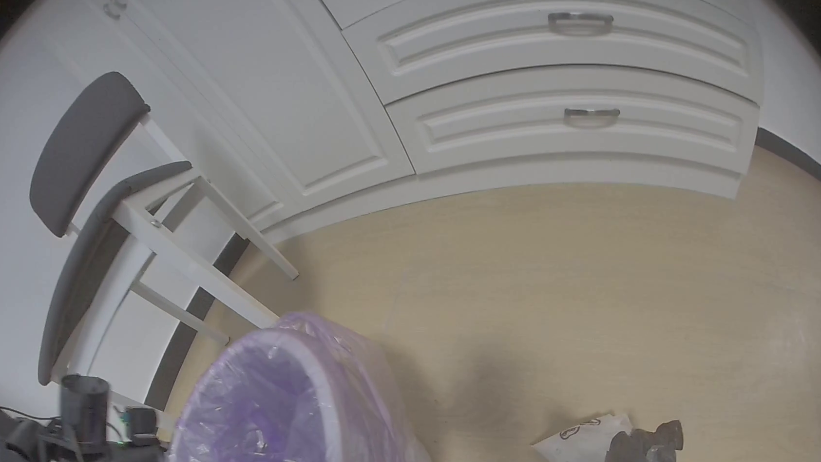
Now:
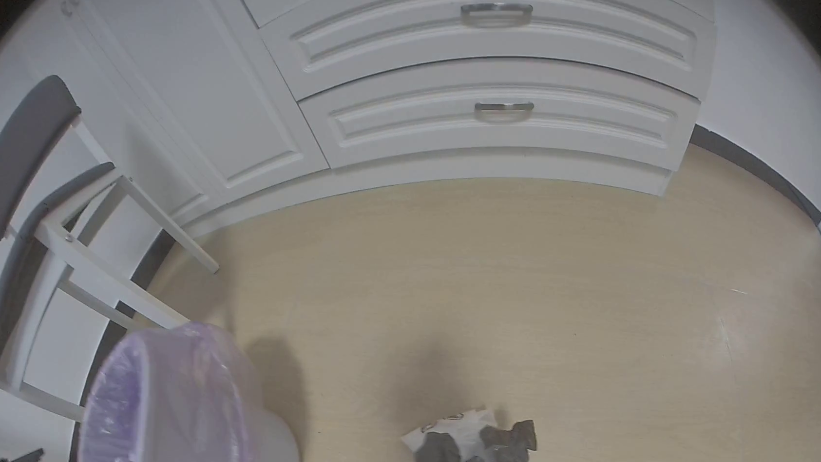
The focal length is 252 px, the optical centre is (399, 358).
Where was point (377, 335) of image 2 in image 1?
[493, 340]
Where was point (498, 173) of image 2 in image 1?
[584, 178]
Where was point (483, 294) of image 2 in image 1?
[596, 299]
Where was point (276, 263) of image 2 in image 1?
[365, 268]
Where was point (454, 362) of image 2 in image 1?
[577, 367]
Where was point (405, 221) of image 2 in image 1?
[501, 226]
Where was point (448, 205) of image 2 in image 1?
[542, 210]
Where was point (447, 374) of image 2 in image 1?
[572, 380]
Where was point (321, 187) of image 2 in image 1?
[404, 193]
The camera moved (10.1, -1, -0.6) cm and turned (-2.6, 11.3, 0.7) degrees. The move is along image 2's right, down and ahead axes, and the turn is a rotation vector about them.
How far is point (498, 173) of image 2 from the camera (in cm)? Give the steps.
In image 1: (584, 178)
Lens distortion: too large to triangulate
Depth by eye ≈ 46.8 cm
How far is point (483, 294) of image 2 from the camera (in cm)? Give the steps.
In image 1: (596, 299)
Lens distortion: too large to triangulate
Depth by eye ≈ 37.3 cm
